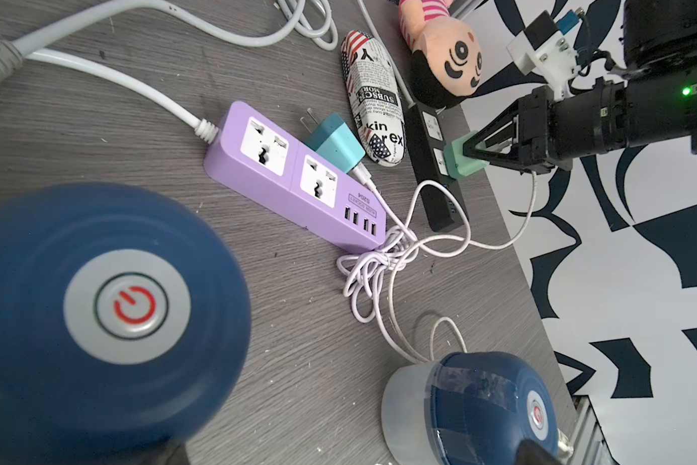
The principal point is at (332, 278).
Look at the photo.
<question>Where is the red power button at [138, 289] located with respect to the camera? Answer as x, y, z in centimetres, with axes x right, y down, z forward.</question>
<answer>(-5.6, 0.5, 9.2)</answer>
<question>What are the camera-frame x, y, z coordinates of the purple power strip, in centimetres? The axes are x right, y down, z forward.</question>
<answer>(-6.0, -7.5, 24.2)</answer>
